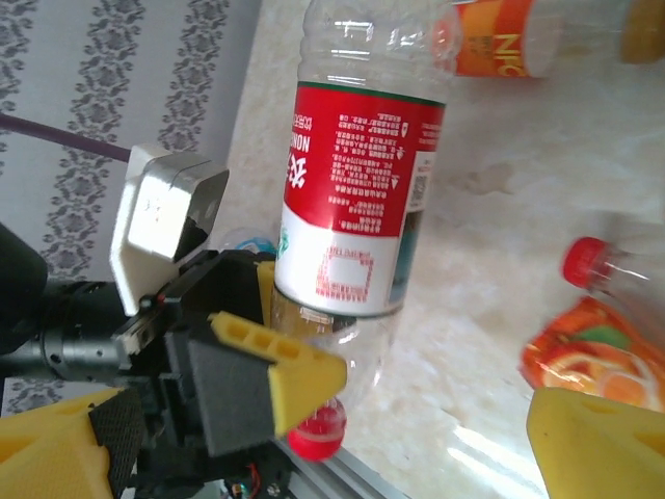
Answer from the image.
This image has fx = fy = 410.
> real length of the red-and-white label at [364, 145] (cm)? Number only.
8.7
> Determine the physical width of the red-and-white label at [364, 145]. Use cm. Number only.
5.6
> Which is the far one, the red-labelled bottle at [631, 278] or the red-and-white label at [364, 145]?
red-labelled bottle
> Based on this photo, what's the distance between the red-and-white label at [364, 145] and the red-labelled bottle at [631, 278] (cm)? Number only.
17.8
